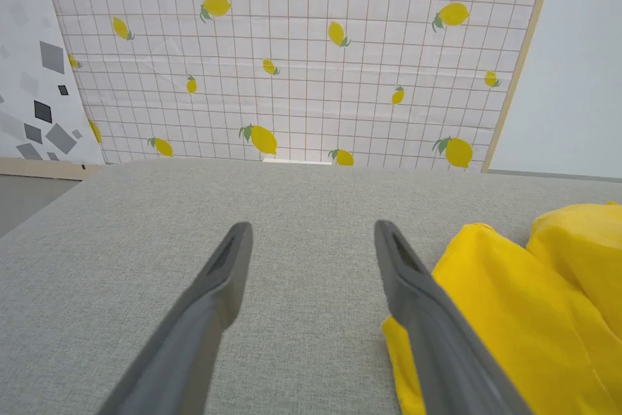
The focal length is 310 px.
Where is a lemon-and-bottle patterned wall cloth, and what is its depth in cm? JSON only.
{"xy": [356, 78], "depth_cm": 84.8}
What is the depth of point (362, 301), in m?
0.234
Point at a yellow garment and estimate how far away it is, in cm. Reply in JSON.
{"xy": [566, 301], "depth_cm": 17.8}
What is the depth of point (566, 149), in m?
1.060
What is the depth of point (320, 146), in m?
0.965
